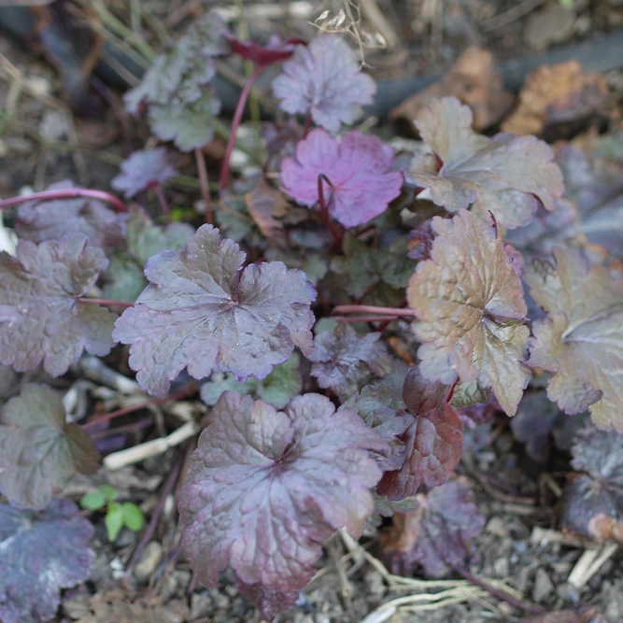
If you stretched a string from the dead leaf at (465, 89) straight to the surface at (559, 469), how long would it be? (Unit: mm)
195 mm

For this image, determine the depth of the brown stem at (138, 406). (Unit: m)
0.365 m

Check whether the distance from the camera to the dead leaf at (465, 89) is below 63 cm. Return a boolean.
true

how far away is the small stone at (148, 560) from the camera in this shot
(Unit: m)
0.353 m

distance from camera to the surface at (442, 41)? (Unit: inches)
19.9 in

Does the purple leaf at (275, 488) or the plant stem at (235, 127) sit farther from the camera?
the plant stem

